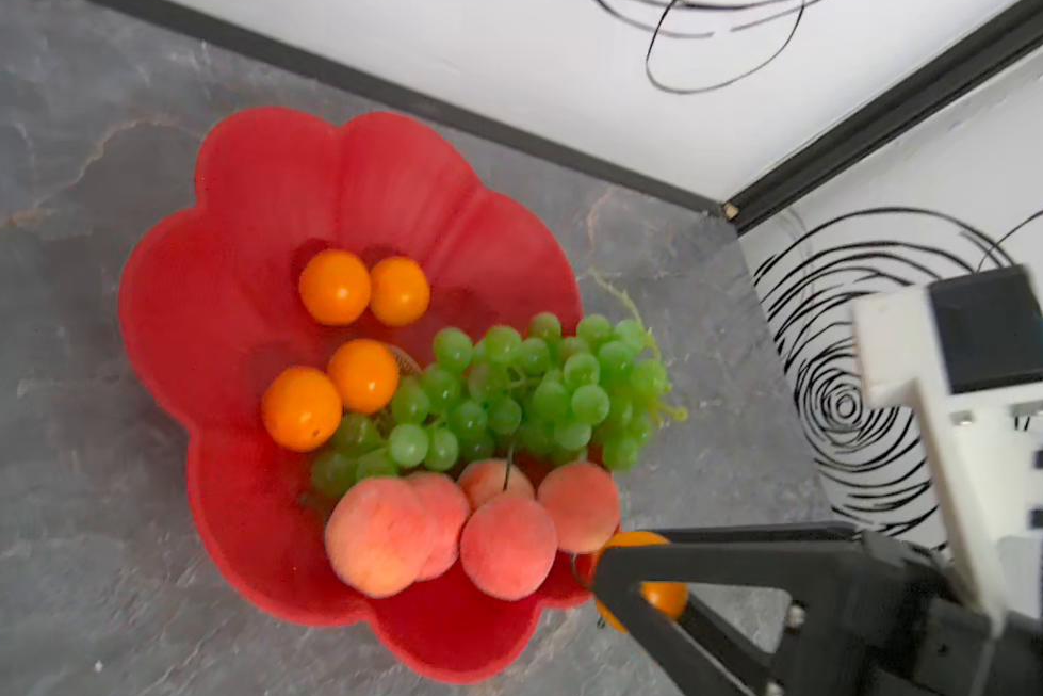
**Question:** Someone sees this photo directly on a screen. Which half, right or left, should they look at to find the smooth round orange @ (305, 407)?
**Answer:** left

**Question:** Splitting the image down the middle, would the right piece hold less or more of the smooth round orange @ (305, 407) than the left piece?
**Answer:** less

